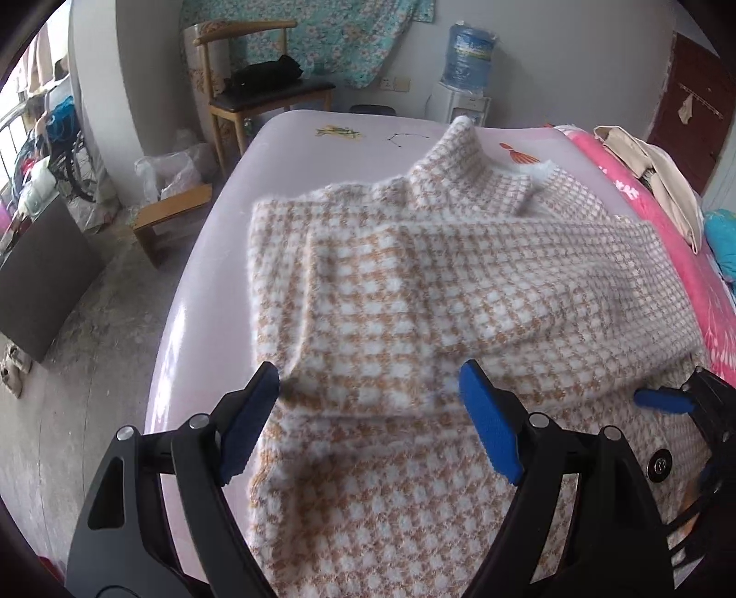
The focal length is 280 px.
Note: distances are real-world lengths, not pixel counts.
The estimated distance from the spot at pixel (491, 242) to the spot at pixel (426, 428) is 5.3 inches.
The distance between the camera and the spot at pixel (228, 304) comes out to 7.0 inches.
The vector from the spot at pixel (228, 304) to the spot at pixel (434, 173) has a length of 8.1 inches.
